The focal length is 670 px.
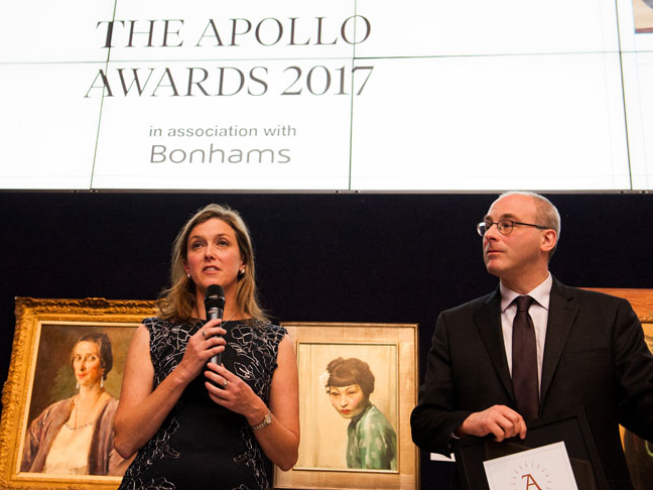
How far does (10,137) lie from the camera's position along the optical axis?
336cm

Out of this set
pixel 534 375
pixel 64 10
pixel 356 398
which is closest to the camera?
pixel 534 375

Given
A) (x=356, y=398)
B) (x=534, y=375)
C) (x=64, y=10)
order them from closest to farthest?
(x=534, y=375) < (x=356, y=398) < (x=64, y=10)

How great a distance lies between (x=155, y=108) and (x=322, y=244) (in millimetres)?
1072

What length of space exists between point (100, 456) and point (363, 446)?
120cm

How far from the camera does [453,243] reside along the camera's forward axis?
326 cm

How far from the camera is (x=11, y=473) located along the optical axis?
3.07m

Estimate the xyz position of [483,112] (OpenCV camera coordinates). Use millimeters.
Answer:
(743, -628, 3174)

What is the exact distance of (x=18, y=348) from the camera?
3.24 metres

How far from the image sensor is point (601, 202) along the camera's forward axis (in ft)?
10.5

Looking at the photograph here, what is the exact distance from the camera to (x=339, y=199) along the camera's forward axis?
11.0ft

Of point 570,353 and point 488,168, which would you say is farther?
point 488,168

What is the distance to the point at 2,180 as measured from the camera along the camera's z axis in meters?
3.29

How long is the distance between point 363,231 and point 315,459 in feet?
3.60

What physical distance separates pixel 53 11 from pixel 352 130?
179 cm

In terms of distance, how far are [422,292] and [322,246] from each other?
54 centimetres

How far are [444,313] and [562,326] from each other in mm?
409

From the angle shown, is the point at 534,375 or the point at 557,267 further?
the point at 557,267

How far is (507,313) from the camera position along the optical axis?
2.25 m

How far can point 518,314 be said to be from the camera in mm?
2198

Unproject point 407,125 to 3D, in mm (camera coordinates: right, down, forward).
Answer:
(387, -570, 3196)

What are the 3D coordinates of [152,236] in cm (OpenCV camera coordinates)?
(-89, -4, 342)
